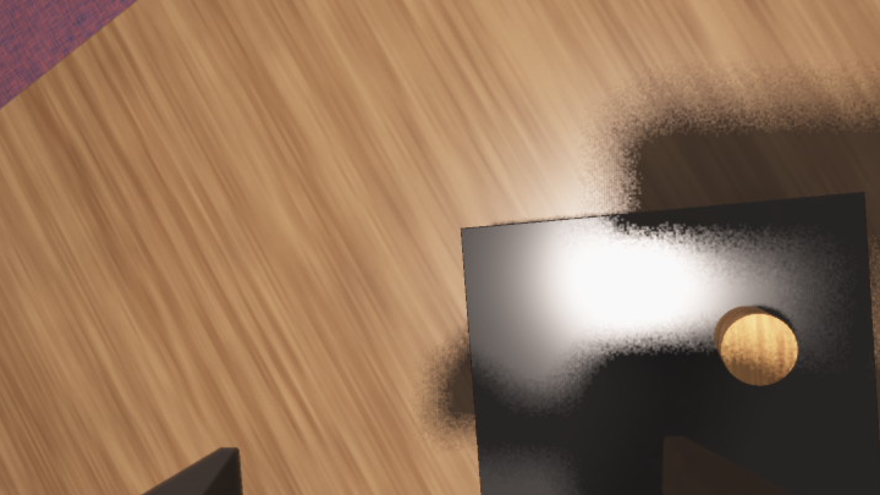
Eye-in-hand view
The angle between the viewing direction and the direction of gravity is 16°.
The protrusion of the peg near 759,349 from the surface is 0.04 m.
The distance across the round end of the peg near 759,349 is 0.02 m.
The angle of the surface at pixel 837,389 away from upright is 90°.
